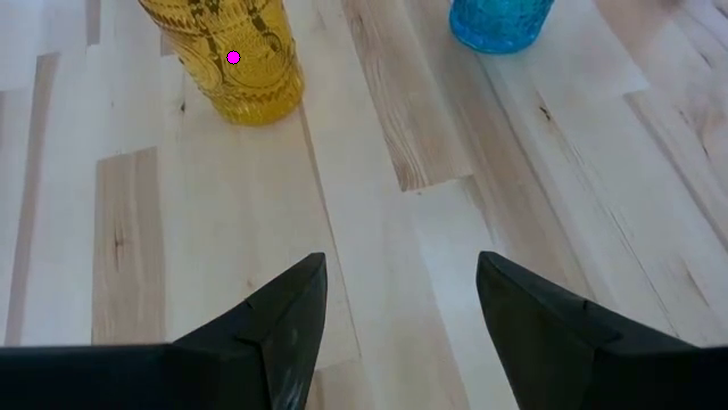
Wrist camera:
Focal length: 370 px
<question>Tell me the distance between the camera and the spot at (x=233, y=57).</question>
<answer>190 mm.</answer>
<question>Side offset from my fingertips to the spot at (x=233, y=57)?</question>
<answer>Left by 82 mm.</answer>
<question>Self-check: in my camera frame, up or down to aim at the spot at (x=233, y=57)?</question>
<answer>Up.</answer>
